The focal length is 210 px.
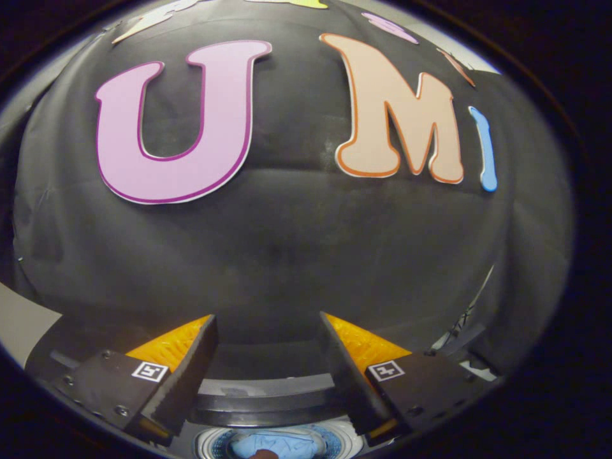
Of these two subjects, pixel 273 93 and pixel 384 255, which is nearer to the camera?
pixel 273 93

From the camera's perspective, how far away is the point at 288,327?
34.2 cm

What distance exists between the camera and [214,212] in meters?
0.255

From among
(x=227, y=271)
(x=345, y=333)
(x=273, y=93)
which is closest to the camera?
(x=345, y=333)

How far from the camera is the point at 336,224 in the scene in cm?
29.7

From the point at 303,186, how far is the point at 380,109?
187 mm

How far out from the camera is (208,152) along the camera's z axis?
8.92 inches

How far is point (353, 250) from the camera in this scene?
317 mm

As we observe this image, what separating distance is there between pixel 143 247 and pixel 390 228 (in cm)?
38.7

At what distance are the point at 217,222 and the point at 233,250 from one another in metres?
0.052

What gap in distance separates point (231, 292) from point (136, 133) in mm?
320

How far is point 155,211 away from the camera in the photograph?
23.5cm

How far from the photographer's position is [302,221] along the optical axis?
28.5 cm

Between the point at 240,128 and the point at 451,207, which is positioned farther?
the point at 451,207

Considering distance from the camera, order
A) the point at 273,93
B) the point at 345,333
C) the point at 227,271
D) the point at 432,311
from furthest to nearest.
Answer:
the point at 432,311, the point at 227,271, the point at 273,93, the point at 345,333

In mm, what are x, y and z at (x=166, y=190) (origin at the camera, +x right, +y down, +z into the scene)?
(-183, -62, 229)

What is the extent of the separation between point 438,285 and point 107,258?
67.6cm

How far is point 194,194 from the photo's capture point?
0.790 feet

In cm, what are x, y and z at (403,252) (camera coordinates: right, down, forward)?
(17.4, 4.3, 34.1)

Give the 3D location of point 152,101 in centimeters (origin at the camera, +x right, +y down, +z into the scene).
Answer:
(-20.5, -21.9, 17.9)

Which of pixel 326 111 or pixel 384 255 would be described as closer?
pixel 326 111

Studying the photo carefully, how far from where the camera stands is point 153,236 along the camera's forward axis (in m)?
0.245

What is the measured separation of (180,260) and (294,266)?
17.3 centimetres
